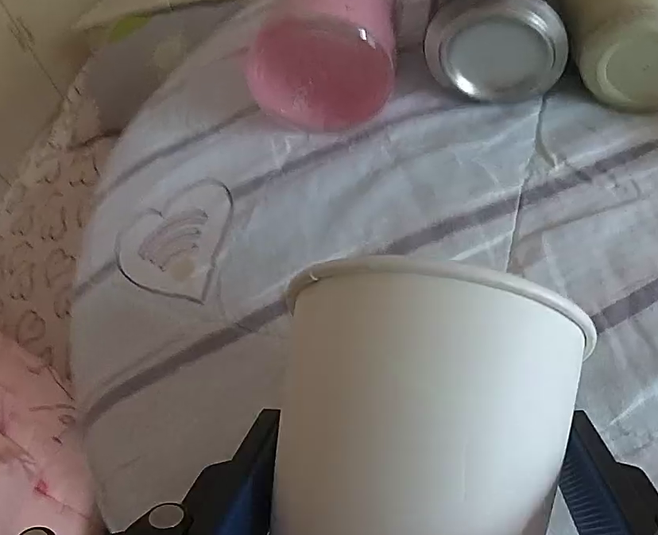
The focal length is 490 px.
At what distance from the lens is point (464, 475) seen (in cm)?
7.0

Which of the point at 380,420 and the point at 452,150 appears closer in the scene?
the point at 380,420

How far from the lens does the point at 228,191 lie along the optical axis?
0.22m

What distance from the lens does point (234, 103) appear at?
0.26 m

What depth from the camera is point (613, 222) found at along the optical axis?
6.22 inches

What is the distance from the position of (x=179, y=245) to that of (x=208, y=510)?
0.15 metres

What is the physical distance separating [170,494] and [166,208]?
12.9 centimetres

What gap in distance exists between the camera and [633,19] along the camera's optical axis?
5.92 inches

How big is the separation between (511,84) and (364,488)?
0.18 metres

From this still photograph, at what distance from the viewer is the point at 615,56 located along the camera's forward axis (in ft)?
0.55

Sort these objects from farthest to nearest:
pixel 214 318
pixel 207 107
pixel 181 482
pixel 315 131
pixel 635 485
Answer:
pixel 207 107, pixel 315 131, pixel 214 318, pixel 181 482, pixel 635 485

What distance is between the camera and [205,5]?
3.344 feet

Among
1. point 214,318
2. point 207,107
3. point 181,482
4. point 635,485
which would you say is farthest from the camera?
point 207,107

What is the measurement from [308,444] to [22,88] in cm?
192.4

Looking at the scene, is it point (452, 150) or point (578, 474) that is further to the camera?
point (452, 150)

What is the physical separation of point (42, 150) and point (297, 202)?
4.312 ft

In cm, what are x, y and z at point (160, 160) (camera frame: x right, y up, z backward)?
(-9.1, 5.6, -24.7)

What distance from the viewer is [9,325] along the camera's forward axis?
2.855ft

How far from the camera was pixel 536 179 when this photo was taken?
178 millimetres

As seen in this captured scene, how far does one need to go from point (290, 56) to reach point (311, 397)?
16.0cm

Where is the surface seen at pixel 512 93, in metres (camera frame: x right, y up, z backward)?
(0.079, 0.079, -0.198)

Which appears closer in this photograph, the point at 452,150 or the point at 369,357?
the point at 369,357

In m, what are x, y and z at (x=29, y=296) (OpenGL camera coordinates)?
(-0.638, -0.048, -0.893)
